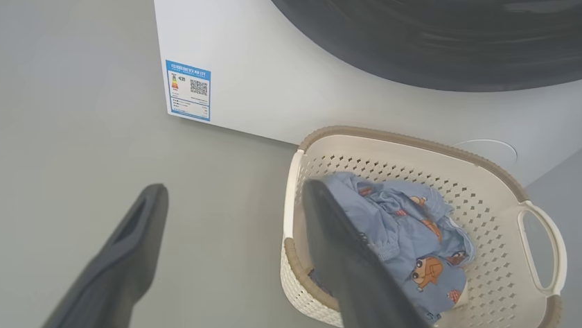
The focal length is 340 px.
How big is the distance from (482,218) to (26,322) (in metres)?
0.565

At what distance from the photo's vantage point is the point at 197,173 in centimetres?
51.2

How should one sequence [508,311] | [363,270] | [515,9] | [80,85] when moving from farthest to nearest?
[80,85] > [508,311] > [515,9] > [363,270]

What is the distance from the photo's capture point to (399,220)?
441 millimetres

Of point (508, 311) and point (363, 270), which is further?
point (508, 311)

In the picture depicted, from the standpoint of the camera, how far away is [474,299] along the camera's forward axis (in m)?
0.456

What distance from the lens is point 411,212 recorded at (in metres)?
0.452

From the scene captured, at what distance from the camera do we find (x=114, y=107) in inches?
21.25

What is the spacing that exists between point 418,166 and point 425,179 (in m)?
0.023

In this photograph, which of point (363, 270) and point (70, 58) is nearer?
point (363, 270)

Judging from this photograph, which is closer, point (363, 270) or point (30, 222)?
point (363, 270)

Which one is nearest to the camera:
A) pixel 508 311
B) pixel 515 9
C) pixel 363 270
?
pixel 363 270

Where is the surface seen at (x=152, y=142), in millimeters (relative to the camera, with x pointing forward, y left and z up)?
(522, 221, 33)

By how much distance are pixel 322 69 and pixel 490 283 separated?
0.322 m

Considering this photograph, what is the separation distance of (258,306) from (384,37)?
1.117ft

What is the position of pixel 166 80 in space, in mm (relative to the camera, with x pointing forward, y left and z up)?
(464, 178, 119)

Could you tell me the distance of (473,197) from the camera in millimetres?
477

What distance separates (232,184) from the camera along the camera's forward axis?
0.516m

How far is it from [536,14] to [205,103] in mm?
390

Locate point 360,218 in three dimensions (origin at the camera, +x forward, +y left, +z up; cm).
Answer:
(44.4, -8.3, -6.5)

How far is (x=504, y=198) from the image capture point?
0.448m

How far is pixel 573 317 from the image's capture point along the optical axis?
1.704 ft

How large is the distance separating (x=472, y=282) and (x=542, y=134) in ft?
0.671
